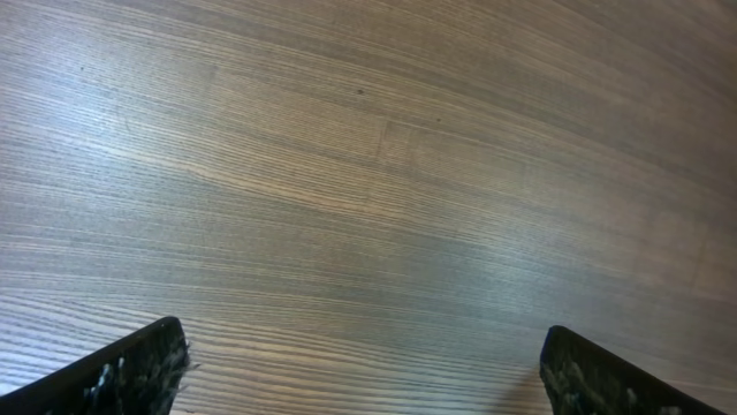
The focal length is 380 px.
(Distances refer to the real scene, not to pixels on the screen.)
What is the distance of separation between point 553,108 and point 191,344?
1.477 feet

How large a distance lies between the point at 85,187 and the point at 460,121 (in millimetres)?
350

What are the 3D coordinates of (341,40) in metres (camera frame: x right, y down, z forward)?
(-0.027, -0.160, 0.356)

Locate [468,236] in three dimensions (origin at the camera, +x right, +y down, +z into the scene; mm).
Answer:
(107, 31, 405)

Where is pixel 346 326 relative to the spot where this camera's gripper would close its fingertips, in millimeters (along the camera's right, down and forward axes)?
(-22, 84, 277)

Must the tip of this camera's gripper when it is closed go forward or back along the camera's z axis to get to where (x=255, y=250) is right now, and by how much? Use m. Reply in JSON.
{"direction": "forward", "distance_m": 0.249}

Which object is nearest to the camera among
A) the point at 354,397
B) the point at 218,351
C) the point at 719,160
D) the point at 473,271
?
the point at 218,351

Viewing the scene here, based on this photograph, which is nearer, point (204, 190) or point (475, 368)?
point (204, 190)

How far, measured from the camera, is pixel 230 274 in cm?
34.0

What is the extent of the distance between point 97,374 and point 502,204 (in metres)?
0.403

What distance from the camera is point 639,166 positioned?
1.537ft

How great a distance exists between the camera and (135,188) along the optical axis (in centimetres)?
31.5

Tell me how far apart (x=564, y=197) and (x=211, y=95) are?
39.6cm

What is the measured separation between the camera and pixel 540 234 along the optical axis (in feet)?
1.416

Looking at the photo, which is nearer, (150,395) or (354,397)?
(150,395)

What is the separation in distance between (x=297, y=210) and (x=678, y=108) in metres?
0.506

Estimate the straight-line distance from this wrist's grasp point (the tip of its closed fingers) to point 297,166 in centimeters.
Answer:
27.4

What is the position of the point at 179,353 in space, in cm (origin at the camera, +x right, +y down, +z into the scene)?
(-4.8, 3.6, 9.3)

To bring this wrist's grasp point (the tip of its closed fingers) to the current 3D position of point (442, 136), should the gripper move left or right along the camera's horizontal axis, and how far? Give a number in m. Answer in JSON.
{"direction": "right", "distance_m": 0.078}

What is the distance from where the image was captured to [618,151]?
1.502 feet

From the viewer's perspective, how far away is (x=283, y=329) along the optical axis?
14.00 inches

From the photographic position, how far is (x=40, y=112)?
0.294m

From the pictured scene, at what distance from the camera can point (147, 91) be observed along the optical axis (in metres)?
0.314

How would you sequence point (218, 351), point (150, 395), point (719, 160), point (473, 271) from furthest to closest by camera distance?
1. point (719, 160)
2. point (473, 271)
3. point (218, 351)
4. point (150, 395)

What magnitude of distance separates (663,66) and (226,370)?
24.39 inches

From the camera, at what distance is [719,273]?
0.520 meters
